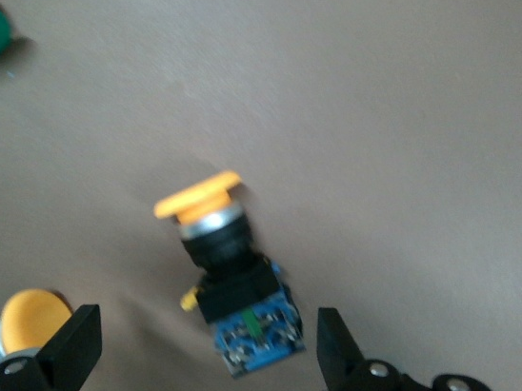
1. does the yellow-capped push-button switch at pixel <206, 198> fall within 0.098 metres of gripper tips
Yes
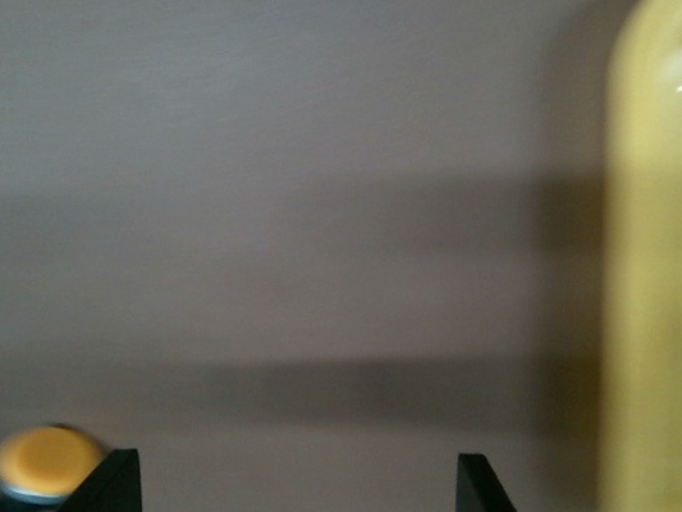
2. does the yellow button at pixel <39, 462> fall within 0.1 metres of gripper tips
No
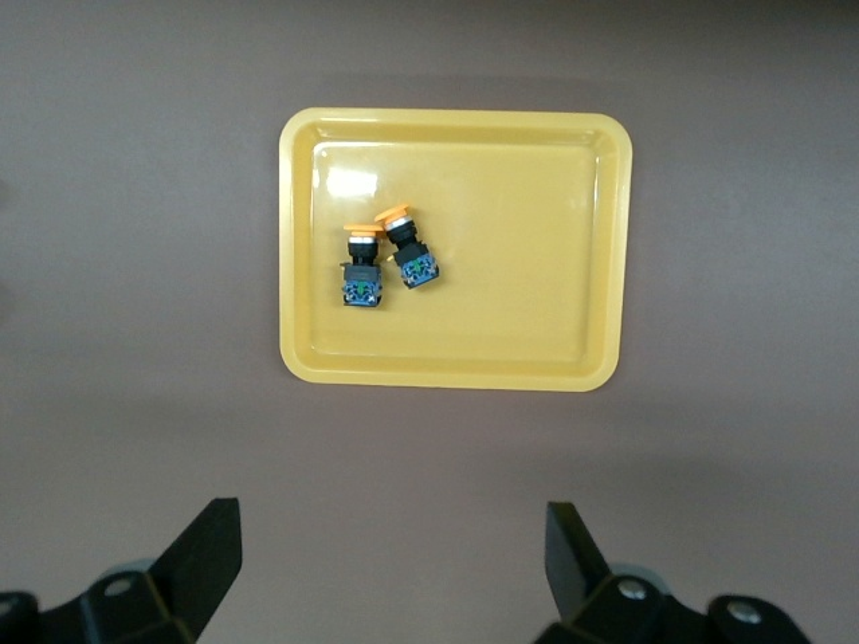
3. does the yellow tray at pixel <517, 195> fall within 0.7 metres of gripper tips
Yes
